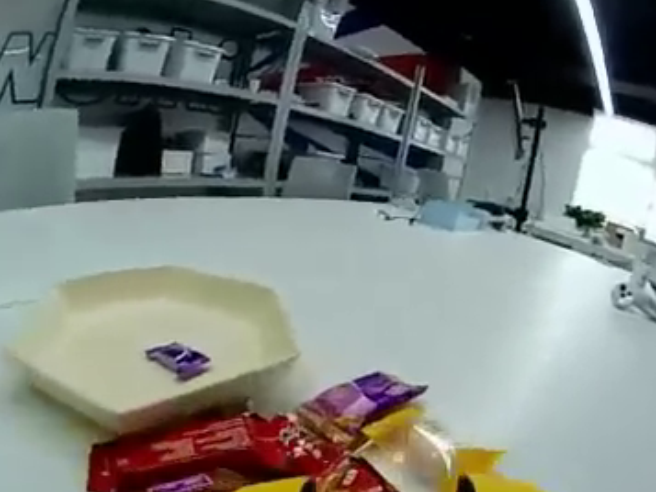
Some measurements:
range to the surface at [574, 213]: 3.21 metres.
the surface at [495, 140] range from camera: 4.88 metres.
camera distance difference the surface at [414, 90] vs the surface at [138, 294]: 3.01 metres.
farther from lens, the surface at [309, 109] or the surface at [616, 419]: The surface at [309, 109].
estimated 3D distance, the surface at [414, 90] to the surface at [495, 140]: 2.16 metres.
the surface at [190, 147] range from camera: 2.42 metres.
